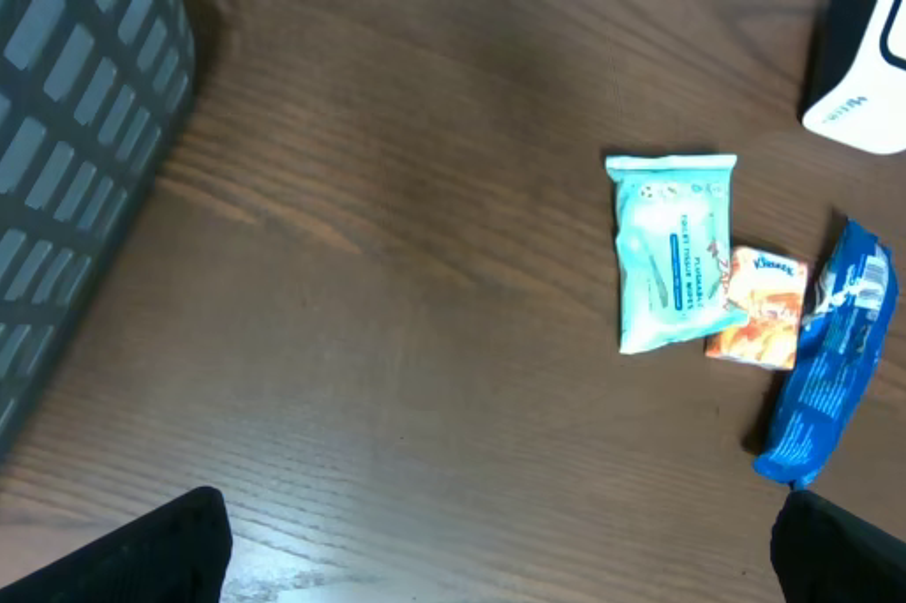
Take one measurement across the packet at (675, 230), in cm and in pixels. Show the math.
Actual size ≈ 12.3 cm
Edges: (671, 157), (683, 341)
Apparent size = √((683 − 671)² + (341 − 157)²) = 184 px
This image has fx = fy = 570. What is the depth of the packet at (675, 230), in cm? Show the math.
Distance = focal length × actual size ÷ apparent size = 570 × 12.3 ÷ 184 = 38.1 cm
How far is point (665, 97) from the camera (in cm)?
40.3
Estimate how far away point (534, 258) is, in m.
0.37
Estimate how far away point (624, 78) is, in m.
0.40
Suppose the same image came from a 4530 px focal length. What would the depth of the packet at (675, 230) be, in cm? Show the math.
Distance = focal length × actual size ÷ apparent size = 4530 × 12.3 ÷ 184 = 302.8 cm
